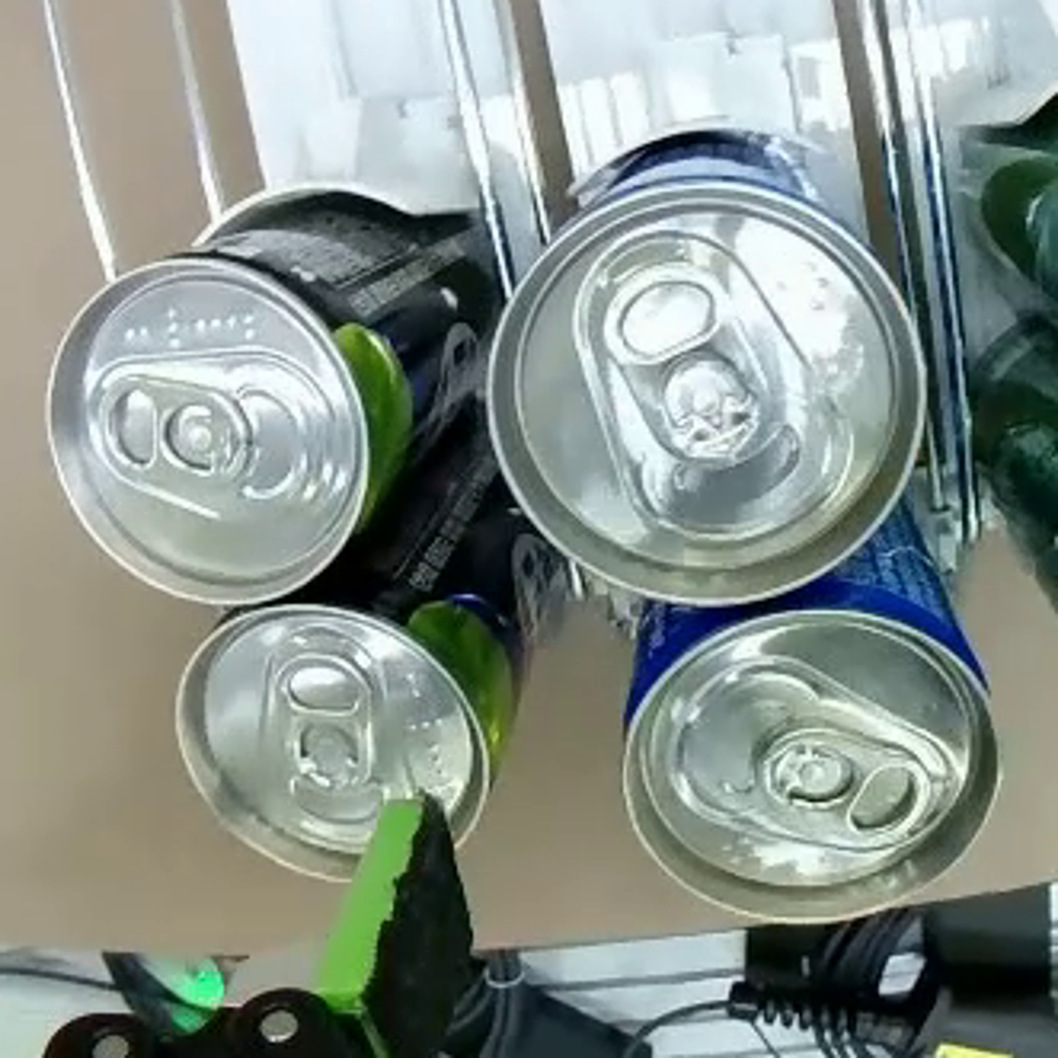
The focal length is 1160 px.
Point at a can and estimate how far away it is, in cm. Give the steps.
Pixel: (707, 369)
Edges: (579, 211), (827, 568)
Size in pixels = √((827 - 579)² + (568 - 211)²) = 435 px
True size ≈ 5.2 cm
Depth = focal length × true size / size in pixels = 1160 × 5.2 / 435 = 13.9 cm
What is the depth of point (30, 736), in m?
0.327
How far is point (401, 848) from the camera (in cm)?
13.4
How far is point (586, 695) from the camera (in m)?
0.311
